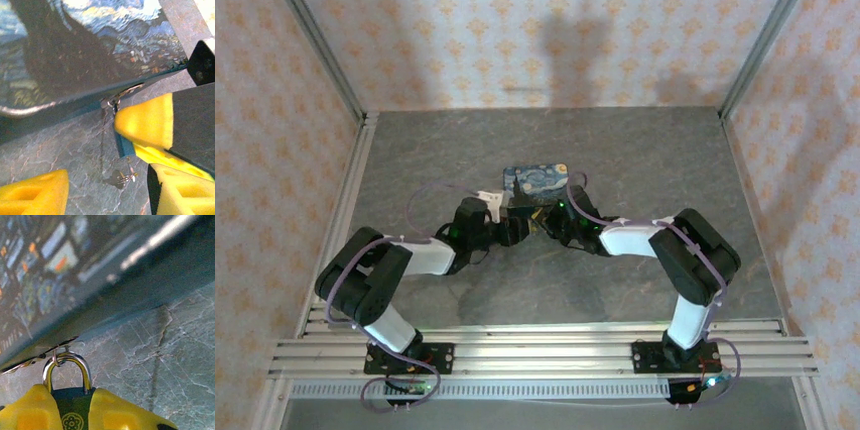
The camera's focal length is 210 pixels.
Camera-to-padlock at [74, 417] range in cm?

Approx. 8.6 centimetres.

